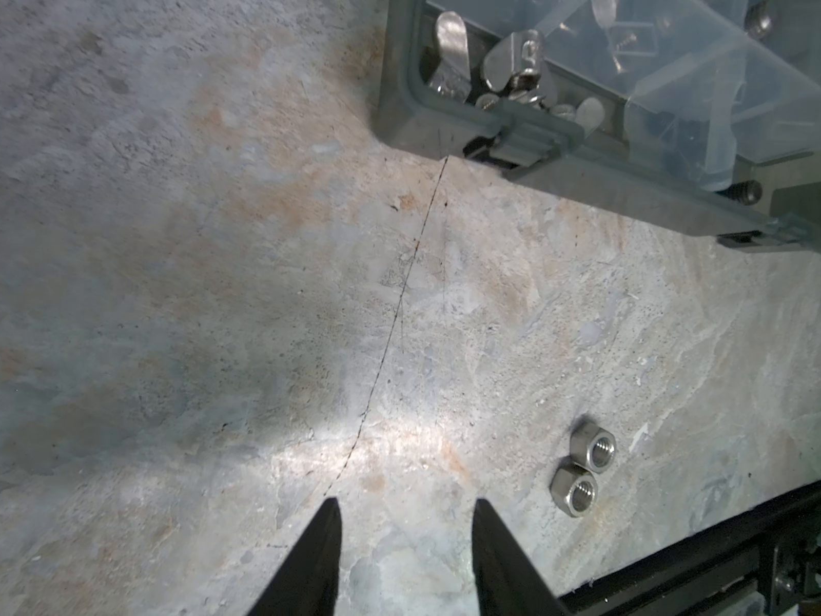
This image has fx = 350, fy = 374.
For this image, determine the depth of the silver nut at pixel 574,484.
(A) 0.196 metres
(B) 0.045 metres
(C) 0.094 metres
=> A
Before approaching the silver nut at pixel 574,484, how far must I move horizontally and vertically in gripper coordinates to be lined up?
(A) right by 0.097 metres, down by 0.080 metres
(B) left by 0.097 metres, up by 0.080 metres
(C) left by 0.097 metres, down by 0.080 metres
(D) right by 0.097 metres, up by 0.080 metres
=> A
